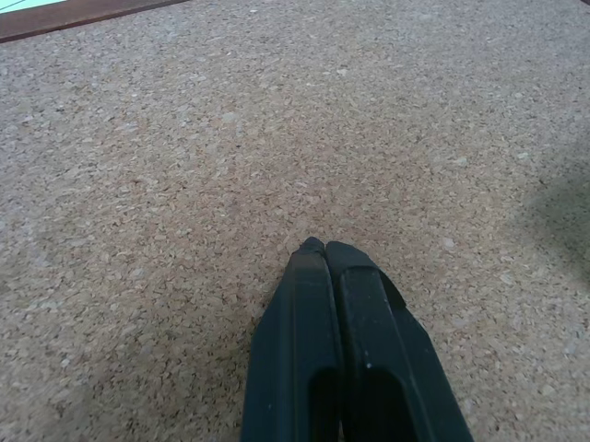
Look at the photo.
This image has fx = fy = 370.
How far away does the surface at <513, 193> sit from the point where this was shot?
~12.2 centimeters
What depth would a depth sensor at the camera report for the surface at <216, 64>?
~14.8 centimeters
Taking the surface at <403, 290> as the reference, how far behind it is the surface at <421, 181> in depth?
~2.0 centimeters
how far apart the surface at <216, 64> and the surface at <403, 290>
~11.5 centimeters
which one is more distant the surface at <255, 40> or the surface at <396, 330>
The surface at <255, 40>
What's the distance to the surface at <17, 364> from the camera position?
~8.7 centimeters
